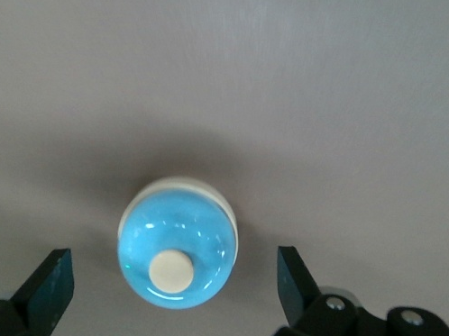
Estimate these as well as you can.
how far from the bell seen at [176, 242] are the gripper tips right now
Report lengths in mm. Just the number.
16
